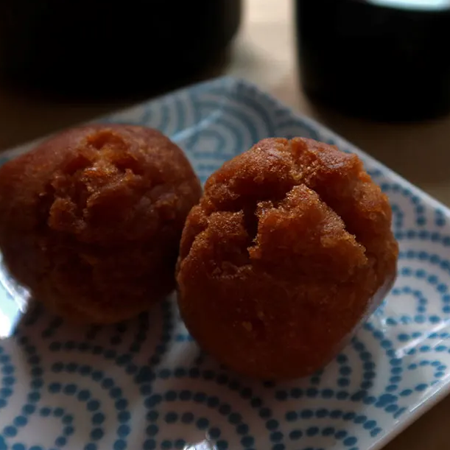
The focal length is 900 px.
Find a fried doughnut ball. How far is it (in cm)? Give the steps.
Position in the image: (284, 258)
Edges: (233, 369), (337, 150)
Size in pixels = √((337 − 233)² + (369 − 150)²) = 242 px
True size ≈ 4.9 cm
Distance from the camera = focal length × true size ÷ size in pixels = 900 × 4.9 ÷ 242 = 18.2 cm
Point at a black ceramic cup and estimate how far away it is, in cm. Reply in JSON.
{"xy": [395, 22], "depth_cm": 24.4}
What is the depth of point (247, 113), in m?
0.25
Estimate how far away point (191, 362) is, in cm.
19.7
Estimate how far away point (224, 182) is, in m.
0.19
